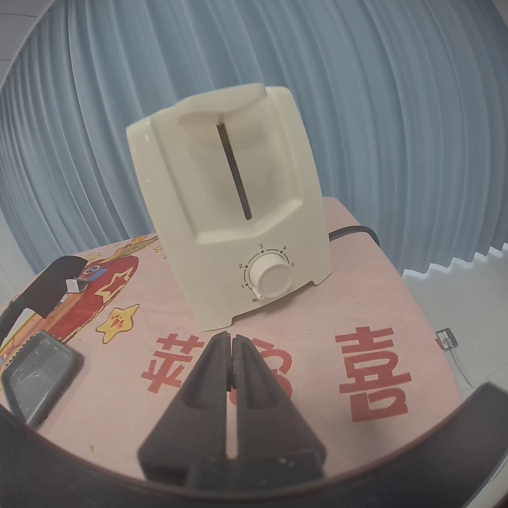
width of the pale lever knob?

My estimate is 1.1 inches.

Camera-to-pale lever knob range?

The pale lever knob sits about 4.8 inches away.

